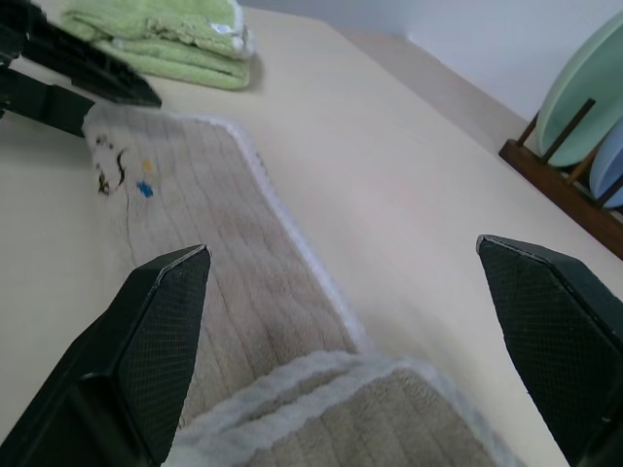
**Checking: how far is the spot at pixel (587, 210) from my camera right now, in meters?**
Somewhere near 0.359 m.

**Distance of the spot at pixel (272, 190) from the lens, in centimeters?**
25.3 cm.

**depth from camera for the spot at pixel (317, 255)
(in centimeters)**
It's 21.9 cm away.

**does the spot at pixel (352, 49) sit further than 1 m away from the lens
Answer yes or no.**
No.

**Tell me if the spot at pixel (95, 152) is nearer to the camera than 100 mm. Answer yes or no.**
No.

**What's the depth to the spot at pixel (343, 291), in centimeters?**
Close to 20.4 cm.

